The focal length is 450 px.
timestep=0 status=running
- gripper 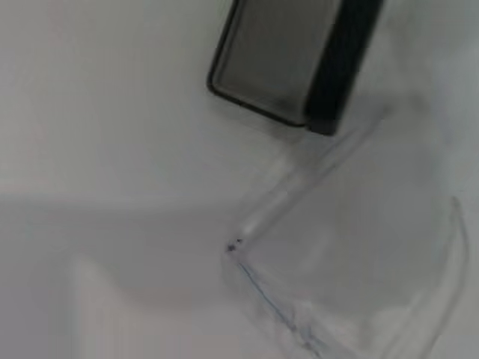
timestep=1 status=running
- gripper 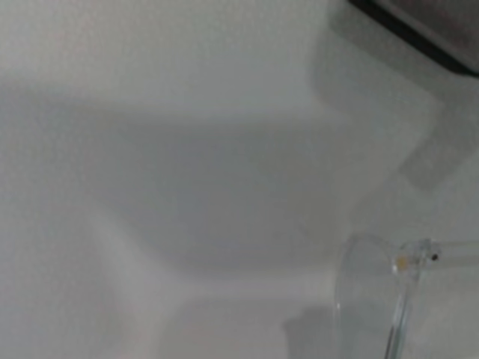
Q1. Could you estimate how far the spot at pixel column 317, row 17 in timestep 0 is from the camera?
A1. 303 millimeters

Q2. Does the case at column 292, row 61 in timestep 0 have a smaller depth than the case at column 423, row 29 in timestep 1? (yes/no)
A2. no

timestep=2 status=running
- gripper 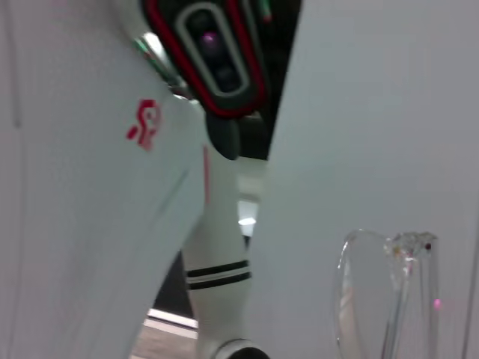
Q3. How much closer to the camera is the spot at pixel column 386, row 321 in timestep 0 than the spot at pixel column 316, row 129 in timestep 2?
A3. 534 millimeters

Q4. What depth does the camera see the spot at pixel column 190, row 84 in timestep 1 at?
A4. 176 millimeters

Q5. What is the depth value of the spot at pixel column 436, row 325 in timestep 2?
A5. 732 millimeters

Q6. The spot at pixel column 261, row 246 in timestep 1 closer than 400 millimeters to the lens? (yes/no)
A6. yes

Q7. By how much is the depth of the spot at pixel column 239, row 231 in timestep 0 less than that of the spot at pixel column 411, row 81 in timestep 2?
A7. 547 millimeters

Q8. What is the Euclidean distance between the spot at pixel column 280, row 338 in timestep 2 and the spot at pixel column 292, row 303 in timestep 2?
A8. 61 millimeters

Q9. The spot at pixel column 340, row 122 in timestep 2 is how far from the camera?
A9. 861 millimeters

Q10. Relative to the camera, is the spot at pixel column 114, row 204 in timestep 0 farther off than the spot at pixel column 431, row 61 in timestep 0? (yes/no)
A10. no

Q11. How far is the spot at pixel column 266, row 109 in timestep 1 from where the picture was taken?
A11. 183 millimeters

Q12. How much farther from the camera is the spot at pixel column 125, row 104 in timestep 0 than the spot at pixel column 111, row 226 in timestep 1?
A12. 93 millimeters

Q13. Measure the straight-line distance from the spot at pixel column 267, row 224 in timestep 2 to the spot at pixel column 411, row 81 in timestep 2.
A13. 378 millimeters

